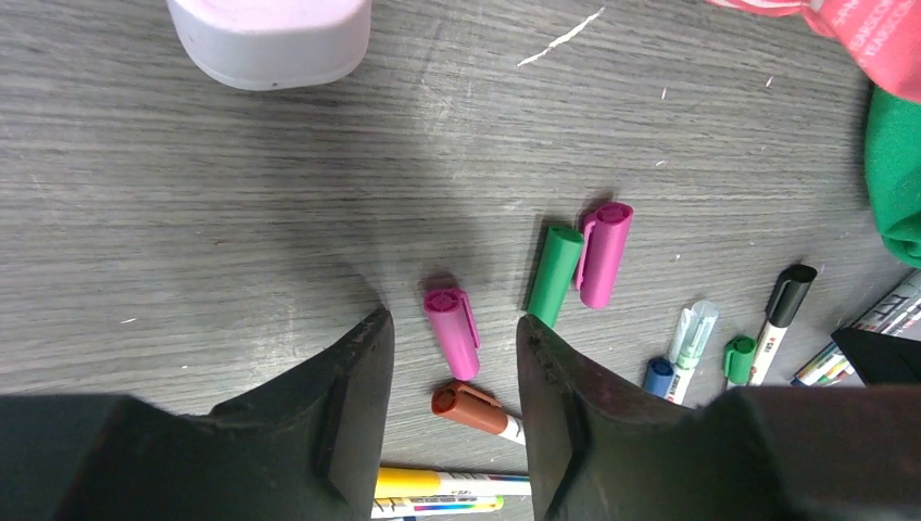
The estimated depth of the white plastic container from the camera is 70 mm.
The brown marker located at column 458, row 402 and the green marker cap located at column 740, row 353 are 176 mm apart.
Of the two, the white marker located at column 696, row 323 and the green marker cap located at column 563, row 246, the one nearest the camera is the green marker cap.
